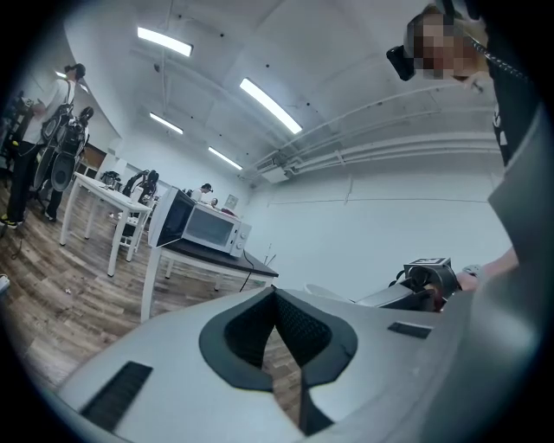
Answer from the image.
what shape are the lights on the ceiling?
long, thin rectangles

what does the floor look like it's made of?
wood planks

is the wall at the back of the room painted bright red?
no, the back wall is white.

Need the closer of the point at 330,256 and the point at 207,130 to the camera.
The point at 330,256.

i need the depth for the point at 160,253
0.52 m.

